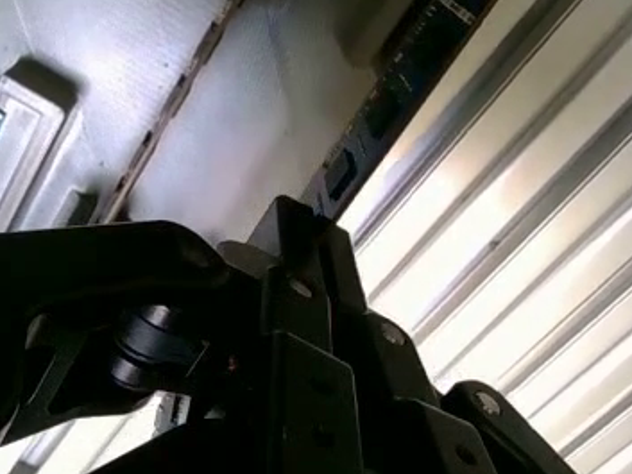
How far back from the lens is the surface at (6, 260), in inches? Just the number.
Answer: 3.5
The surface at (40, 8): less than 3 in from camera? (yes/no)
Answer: no
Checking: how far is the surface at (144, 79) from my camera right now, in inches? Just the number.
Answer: 7.3
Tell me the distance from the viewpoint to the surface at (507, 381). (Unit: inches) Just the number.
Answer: 9.7
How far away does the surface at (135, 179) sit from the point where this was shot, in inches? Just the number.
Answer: 7.7
